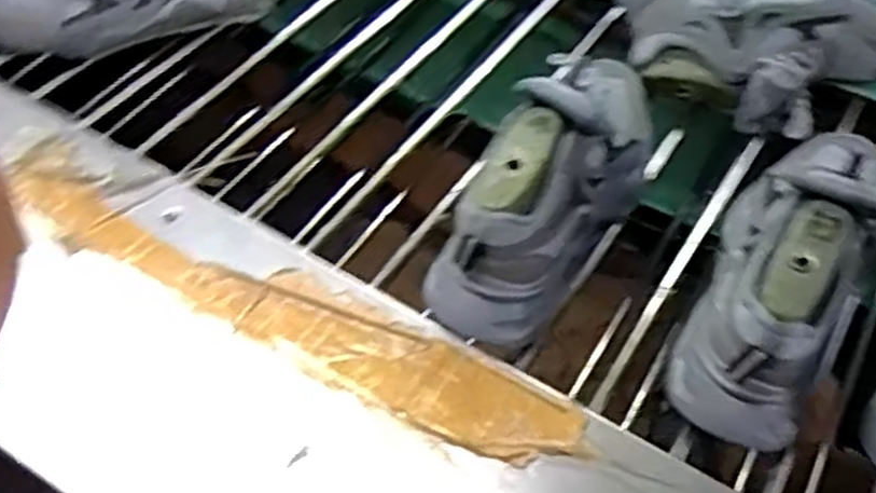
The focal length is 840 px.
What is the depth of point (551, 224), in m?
0.65
